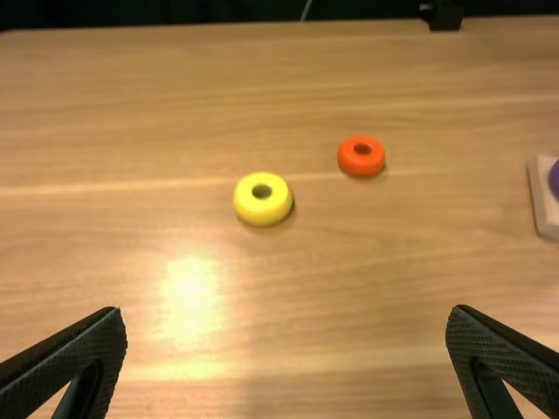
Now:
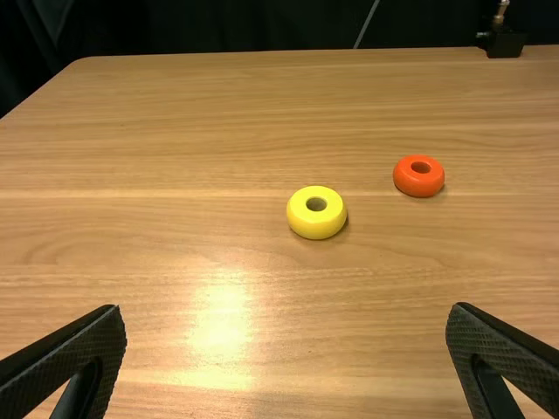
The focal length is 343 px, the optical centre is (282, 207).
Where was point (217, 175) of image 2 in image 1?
[163, 164]
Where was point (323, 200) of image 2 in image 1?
[268, 187]
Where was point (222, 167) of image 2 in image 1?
[167, 155]
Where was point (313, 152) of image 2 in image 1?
[259, 135]
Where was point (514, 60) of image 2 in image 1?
[453, 34]
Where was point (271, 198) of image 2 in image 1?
[218, 186]
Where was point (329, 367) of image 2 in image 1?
[277, 349]
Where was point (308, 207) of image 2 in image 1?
[254, 194]
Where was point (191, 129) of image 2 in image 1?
[133, 115]
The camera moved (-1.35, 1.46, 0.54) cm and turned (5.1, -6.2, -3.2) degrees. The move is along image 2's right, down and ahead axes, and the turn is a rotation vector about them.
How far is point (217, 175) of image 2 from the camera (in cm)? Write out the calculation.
Match in image 1: (163, 164)
Lens distortion: small
Corrected for the turn = (163, 164) rotated by (-5.1, 6.2, 3.2) degrees = (206, 190)
Shift in y = 190 - 175 = 15 px
Pixels from centre = 190 - 207 = -17 px
Depth = (focal length * move down - pixels from centre * move ahead) / shift = (343 * 1.46 - (-17) * 0.54) / 15 = (500.78 - (-9.18)) / 15 = 509.96 / 15 = 34.0 cm
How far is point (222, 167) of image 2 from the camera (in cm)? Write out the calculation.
Match in image 1: (167, 155)
Lens distortion: small
Corrected for the turn = (167, 155) rotated by (-5.1, 6.2, 3.2) degrees = (210, 182)
Shift in y = 182 - 167 = 15 px
Pixels from centre = 182 - 207 = -25 px
Depth = (focal length * move down - pixels from centre * move ahead) / shift = (343 * 1.46 - (-25) * 0.54) / 15 = (500.78 - (-13.5)) / 15 = 514.28 / 15 = 34.3 cm
